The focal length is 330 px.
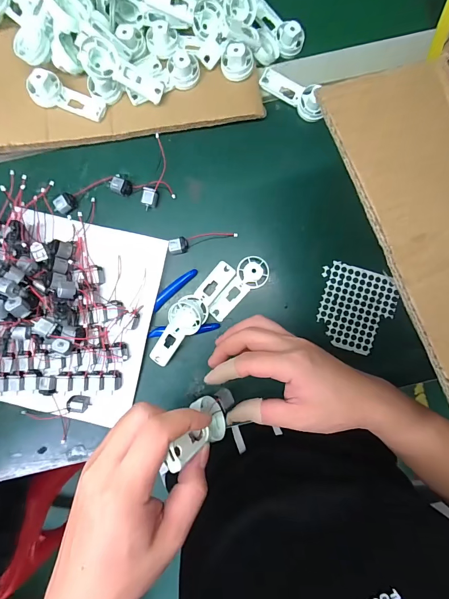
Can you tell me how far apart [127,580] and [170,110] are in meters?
0.461

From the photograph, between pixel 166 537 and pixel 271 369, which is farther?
pixel 271 369

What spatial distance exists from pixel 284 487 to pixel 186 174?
43.6 centimetres

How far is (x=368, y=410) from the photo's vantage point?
12.09 inches

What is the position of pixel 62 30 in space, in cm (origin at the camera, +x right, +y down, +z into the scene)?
(-18.8, -31.2, 37.9)

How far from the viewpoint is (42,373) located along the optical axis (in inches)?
15.95

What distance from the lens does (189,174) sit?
41.9 centimetres

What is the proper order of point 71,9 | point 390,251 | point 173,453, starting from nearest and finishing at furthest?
point 390,251 → point 173,453 → point 71,9

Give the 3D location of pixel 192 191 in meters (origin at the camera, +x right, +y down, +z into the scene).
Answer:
(-0.041, -0.140, 0.421)

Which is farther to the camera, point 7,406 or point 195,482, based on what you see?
point 7,406

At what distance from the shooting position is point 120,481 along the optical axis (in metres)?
0.211

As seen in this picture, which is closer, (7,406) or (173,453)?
(173,453)

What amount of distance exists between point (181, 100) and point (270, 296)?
27.0 cm

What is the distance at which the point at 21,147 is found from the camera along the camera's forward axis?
15.62 inches

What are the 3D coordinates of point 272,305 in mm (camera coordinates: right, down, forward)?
(62, 8, 422)

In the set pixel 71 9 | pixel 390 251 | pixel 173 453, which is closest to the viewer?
pixel 390 251

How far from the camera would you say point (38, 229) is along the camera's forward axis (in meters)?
0.407

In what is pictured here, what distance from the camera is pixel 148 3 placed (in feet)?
1.224

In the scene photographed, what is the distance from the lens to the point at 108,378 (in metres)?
0.406

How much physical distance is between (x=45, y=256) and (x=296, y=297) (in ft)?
1.030

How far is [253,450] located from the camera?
48.5cm

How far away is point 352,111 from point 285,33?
296 millimetres

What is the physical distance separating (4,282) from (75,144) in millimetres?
193
